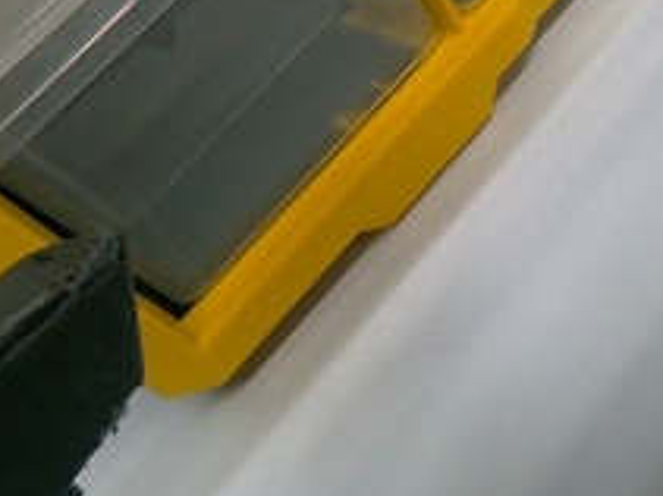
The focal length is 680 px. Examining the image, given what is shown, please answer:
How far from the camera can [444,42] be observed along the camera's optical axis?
20.8 cm

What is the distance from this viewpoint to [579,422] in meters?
0.145

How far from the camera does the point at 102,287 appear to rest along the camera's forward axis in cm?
8.2

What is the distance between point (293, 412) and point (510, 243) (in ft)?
0.250

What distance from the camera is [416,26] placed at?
0.204 meters

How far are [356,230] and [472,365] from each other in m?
0.058

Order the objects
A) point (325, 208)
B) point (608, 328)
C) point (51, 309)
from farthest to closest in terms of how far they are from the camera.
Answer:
point (325, 208) → point (608, 328) → point (51, 309)

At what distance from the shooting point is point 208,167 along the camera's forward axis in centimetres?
18.7

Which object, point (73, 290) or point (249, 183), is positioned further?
point (249, 183)

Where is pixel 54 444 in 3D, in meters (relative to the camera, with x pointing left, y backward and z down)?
(0.028, -0.074, 0.020)

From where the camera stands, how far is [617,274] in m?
0.159

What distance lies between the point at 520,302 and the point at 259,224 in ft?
0.257

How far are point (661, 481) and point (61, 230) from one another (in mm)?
147

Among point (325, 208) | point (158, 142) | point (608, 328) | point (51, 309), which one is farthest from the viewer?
point (325, 208)

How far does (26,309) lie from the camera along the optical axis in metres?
0.072

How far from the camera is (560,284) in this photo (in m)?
0.167

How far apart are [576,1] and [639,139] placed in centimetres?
7.3

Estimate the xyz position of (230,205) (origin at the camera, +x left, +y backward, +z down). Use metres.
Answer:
(0.027, -0.195, -0.012)

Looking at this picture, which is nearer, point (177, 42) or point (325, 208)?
point (177, 42)

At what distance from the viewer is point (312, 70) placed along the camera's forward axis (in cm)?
19.2

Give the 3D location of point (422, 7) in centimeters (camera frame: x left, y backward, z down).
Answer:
(-2.8, -20.2, -7.3)

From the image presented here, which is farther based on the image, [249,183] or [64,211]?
[249,183]

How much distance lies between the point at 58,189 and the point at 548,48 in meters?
0.155
